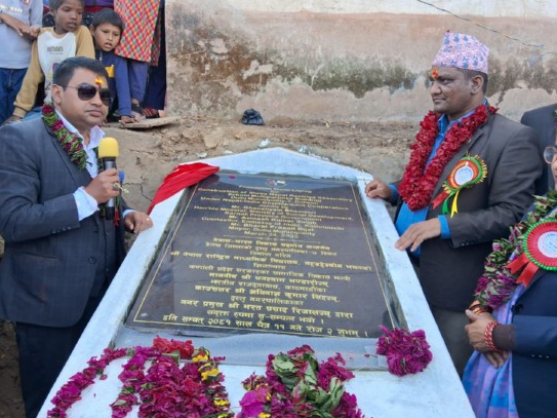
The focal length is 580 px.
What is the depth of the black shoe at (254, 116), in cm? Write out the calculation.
Opposite edges: (241, 119), (263, 119)
True span across the line of sight ≈ 21.7 cm
Span in pixels = 263 − 241 = 22 px
Depth = focal length × true span ÷ span in pixels = 580 × 21.7 ÷ 22 = 572.1 cm
